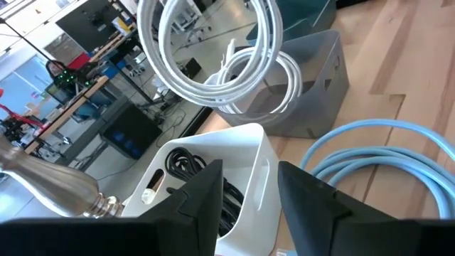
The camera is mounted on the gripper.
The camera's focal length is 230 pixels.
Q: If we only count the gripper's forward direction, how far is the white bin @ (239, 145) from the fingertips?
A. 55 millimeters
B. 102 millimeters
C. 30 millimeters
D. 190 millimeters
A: D.
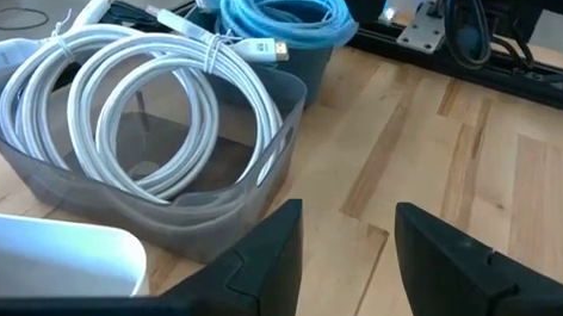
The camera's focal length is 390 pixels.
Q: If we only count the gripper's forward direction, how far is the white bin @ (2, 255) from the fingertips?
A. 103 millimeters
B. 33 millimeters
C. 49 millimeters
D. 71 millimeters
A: D.
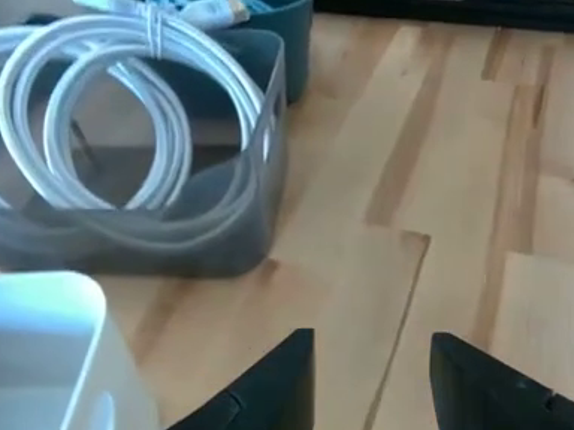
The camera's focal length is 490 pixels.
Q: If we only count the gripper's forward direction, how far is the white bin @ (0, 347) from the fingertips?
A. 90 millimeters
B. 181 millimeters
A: A.
